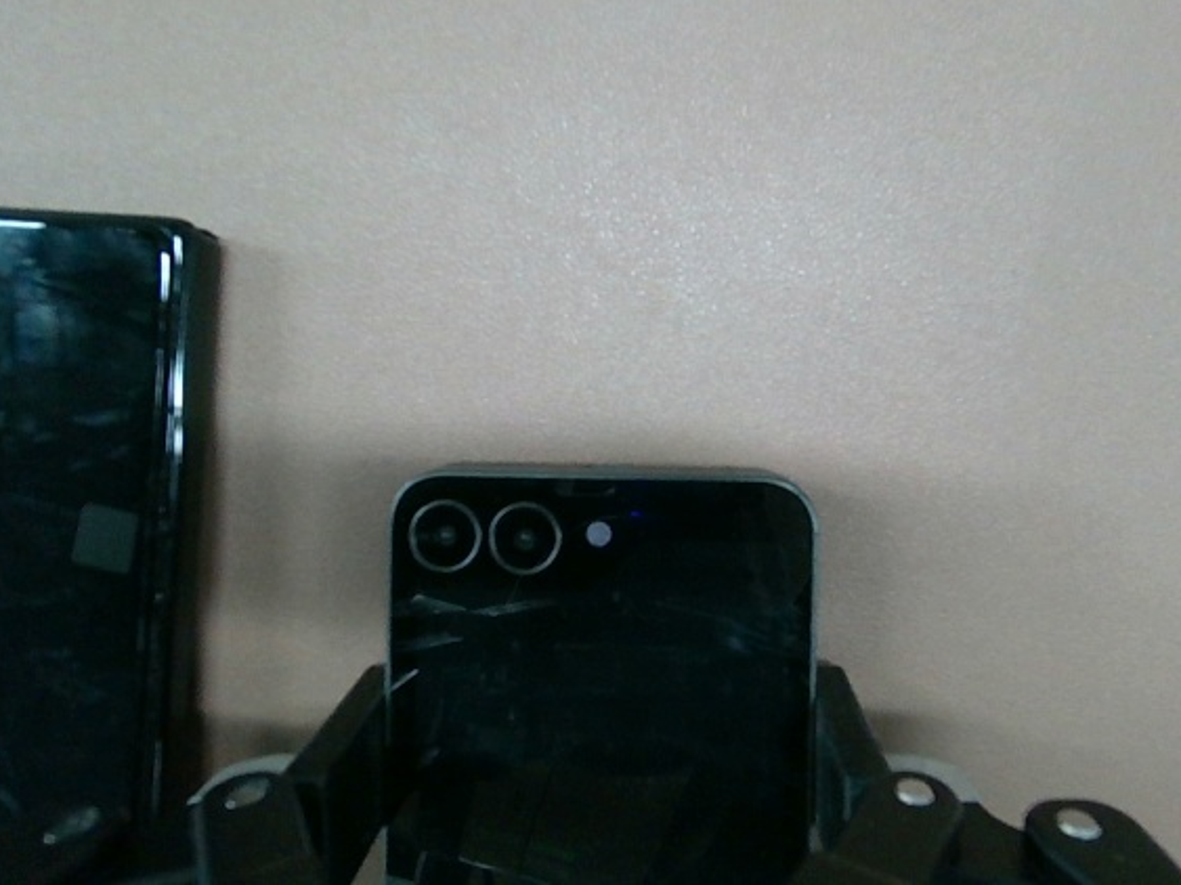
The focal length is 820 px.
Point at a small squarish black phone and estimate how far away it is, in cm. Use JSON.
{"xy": [603, 684], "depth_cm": 13.0}
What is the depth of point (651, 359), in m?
0.150
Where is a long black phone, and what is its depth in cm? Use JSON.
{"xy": [78, 542], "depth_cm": 13.5}
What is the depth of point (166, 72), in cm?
14.6
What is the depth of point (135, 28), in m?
0.146
